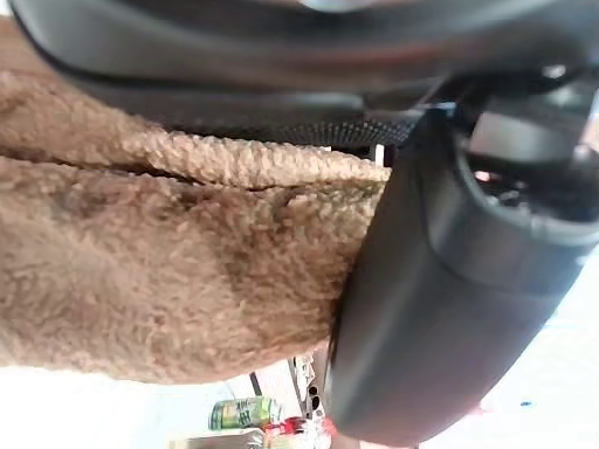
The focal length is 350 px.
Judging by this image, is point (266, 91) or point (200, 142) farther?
point (200, 142)

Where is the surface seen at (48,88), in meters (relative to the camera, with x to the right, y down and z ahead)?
(-0.072, -0.039, 0.106)

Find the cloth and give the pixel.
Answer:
(133, 284)

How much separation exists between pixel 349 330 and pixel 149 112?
62mm

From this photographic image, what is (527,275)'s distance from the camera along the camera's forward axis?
54mm

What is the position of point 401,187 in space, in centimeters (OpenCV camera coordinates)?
(1.8, -0.6, 6.3)

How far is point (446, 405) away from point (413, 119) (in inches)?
2.40

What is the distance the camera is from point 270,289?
82 mm

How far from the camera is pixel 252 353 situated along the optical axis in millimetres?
86

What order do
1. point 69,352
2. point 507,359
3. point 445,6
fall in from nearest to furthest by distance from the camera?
point 445,6 → point 507,359 → point 69,352

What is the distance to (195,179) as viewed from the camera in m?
0.09

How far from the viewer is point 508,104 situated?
5.2cm

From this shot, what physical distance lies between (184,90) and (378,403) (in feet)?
0.25

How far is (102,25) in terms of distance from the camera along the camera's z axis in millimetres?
54

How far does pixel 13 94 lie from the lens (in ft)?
0.36

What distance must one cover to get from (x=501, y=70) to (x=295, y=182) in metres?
0.05

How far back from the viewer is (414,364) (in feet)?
0.23

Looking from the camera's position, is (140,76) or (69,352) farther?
(69,352)
